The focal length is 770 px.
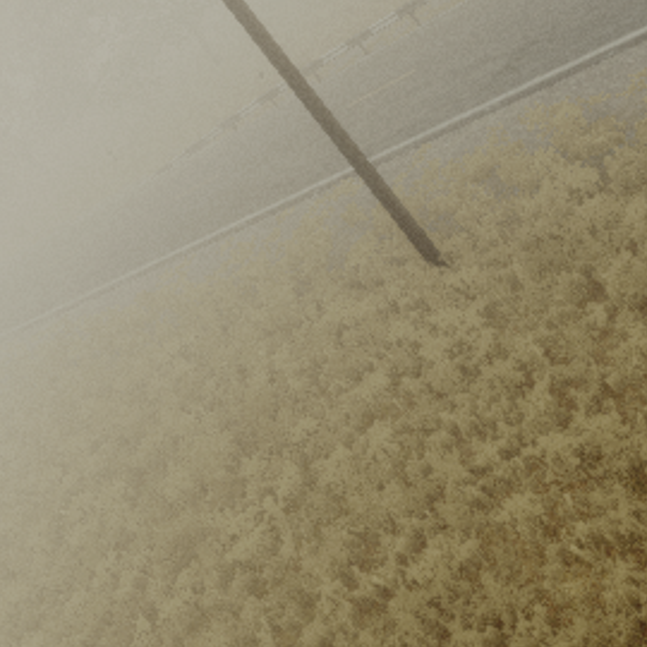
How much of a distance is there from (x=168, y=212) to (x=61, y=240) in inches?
353

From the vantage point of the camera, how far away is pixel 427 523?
32.3 ft

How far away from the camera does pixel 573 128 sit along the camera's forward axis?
12954mm

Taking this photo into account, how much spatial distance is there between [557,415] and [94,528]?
842cm

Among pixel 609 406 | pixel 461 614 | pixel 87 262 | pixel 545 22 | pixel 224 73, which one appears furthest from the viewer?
pixel 224 73

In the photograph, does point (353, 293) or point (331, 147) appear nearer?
point (353, 293)

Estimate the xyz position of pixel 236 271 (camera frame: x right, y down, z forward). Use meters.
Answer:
(-2.17, -1.36, 18.57)

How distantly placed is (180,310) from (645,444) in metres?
12.3

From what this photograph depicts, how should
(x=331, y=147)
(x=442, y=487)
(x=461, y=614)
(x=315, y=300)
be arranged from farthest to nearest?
(x=331, y=147) → (x=315, y=300) → (x=442, y=487) → (x=461, y=614)

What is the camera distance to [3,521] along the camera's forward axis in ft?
52.5

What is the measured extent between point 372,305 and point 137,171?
73.5 ft

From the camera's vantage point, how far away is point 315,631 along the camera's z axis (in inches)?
382

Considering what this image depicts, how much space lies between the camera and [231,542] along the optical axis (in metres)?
11.9

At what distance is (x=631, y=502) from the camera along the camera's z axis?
818 cm

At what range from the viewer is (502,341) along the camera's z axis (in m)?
10.6

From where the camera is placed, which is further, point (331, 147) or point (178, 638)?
point (331, 147)

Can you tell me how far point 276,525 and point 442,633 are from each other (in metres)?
3.08

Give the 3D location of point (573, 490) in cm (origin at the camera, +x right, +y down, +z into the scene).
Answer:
(275, 175, 914)

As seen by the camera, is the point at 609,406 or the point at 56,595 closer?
the point at 609,406

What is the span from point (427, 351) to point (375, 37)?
679 inches

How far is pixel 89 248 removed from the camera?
2743 cm

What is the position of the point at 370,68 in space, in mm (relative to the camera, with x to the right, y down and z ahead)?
(1386, -7832, 22445)
